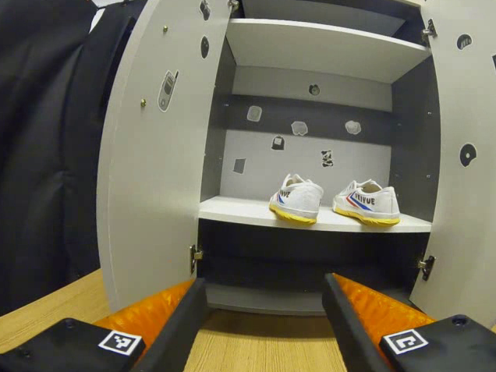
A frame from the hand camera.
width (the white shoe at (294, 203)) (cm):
7.7
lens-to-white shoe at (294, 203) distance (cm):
39.6
